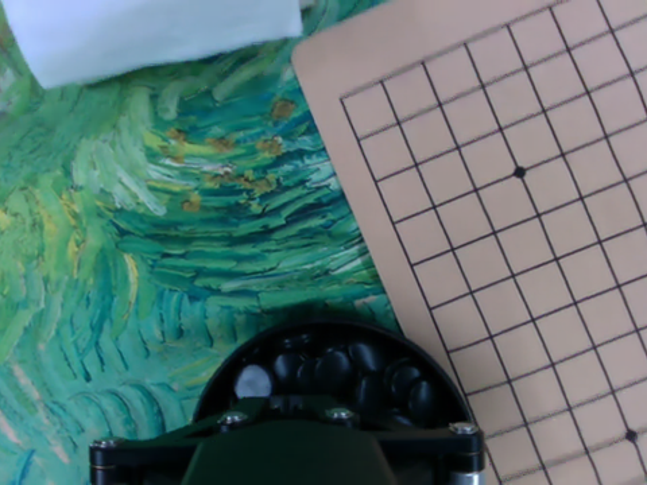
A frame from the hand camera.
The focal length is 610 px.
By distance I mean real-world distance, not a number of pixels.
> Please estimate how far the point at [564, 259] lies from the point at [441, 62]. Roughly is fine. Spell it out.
One hundred eighteen millimetres.
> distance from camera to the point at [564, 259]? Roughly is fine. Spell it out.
Three hundred fifteen millimetres.
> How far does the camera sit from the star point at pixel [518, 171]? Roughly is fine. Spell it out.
Three hundred seventeen millimetres.
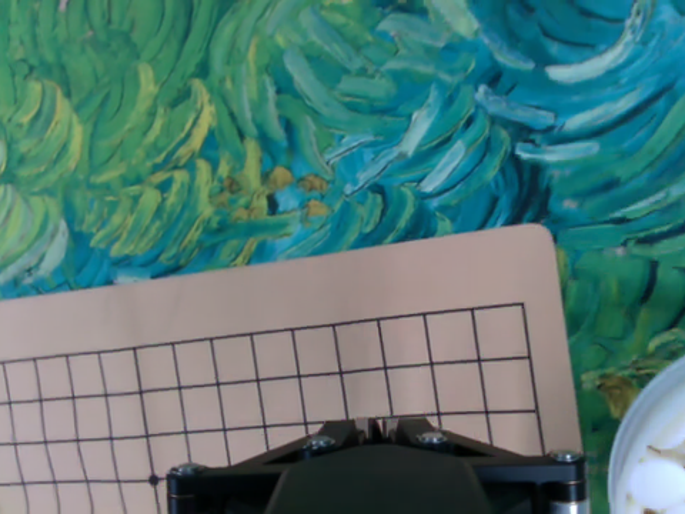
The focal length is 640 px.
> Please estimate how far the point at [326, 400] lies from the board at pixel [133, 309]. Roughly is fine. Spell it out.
One hundred seventeen millimetres.
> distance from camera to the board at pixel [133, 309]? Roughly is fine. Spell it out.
Three hundred fifty-two millimetres.
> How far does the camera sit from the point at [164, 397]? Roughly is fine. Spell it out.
Three hundred forty-eight millimetres.
